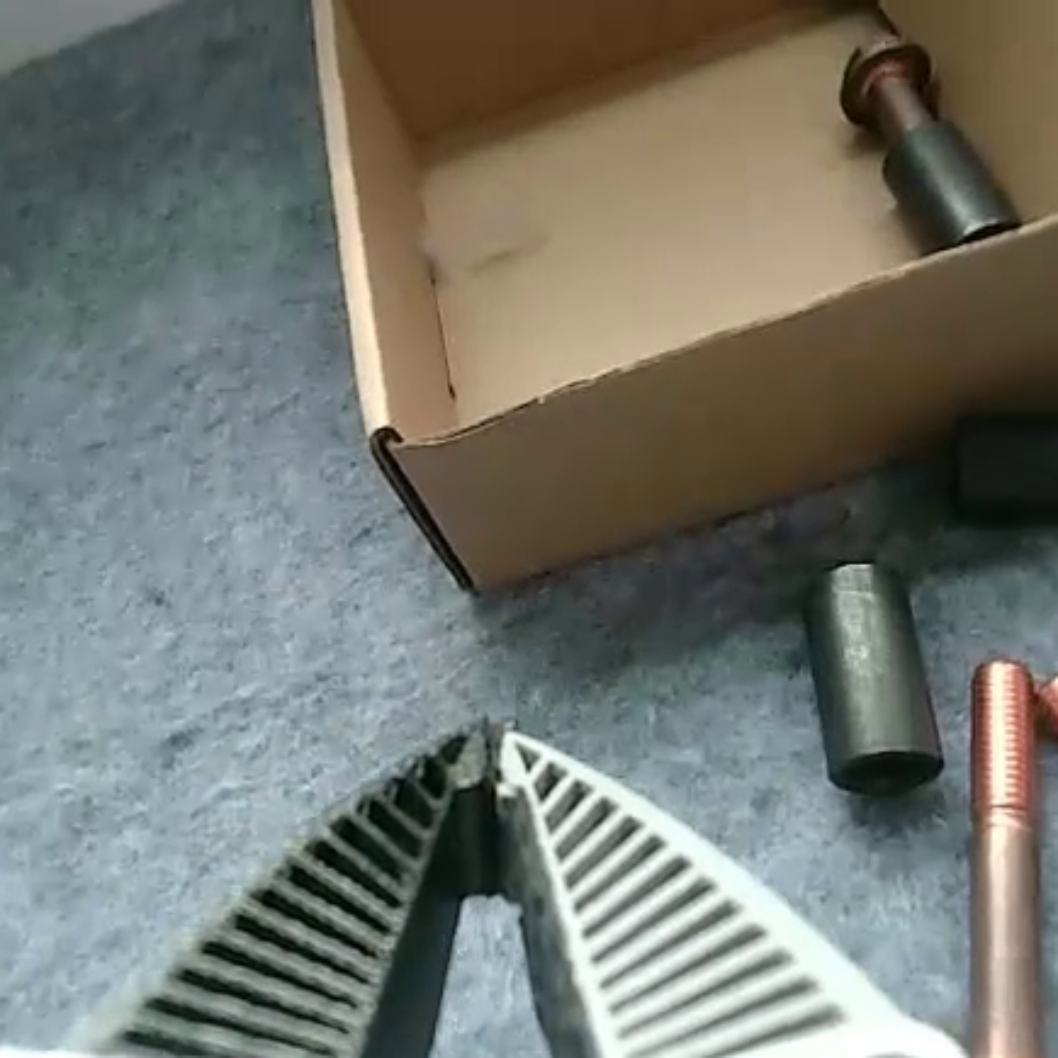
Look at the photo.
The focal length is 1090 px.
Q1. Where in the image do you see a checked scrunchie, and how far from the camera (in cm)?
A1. The camera can't see the checked scrunchie from here.

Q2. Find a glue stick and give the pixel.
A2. I can't see the glue stick here.

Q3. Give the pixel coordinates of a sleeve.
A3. (871, 674)

